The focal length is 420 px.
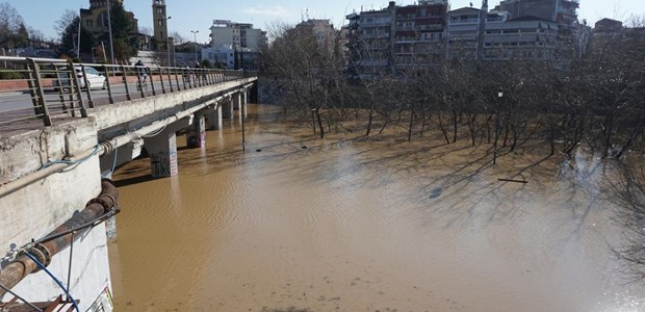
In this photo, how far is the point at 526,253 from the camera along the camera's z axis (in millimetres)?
11414

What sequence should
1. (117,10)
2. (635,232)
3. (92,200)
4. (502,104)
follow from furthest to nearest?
(117,10) → (502,104) → (635,232) → (92,200)

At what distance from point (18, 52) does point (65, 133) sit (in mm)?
59618

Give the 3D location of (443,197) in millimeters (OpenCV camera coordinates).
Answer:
(4691, 1590, 16344)

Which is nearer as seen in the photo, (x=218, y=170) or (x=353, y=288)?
(x=353, y=288)

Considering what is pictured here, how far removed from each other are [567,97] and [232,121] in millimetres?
27028

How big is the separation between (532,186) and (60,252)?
17351 mm

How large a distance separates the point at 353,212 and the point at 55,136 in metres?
10.0

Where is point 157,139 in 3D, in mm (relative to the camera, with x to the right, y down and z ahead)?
(-6888, -674, 17641)

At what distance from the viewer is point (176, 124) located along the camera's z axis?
1783cm

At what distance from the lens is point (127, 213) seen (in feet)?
45.8

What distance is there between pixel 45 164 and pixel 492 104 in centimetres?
2992

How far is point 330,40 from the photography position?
190 ft

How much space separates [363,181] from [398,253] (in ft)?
24.7

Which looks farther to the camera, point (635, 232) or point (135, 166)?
point (135, 166)

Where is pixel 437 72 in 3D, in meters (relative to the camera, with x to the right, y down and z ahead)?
(8.77, -6.39, 32.22)

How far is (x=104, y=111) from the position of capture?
8.34m

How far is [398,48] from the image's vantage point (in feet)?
207

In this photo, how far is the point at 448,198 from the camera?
53.2ft

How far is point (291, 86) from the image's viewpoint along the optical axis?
36750mm

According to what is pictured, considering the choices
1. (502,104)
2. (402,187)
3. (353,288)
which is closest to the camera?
(353,288)

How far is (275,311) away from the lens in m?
8.48

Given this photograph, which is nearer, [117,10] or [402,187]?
[402,187]
